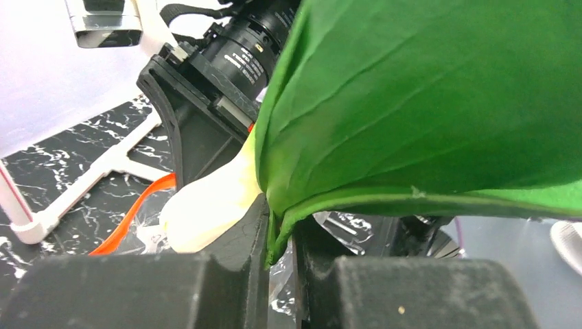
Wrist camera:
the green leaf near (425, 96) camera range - 6.1 cm
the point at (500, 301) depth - 3.0 cm
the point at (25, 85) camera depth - 56.9 cm
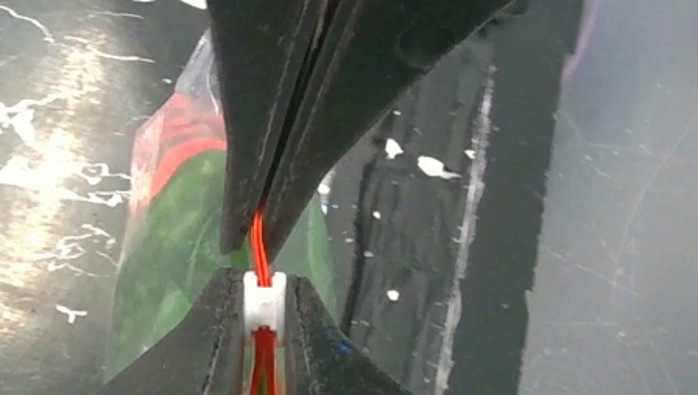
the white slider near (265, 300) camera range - 13.1 cm
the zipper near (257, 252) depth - 14.3 cm
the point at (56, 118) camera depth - 38.5 cm
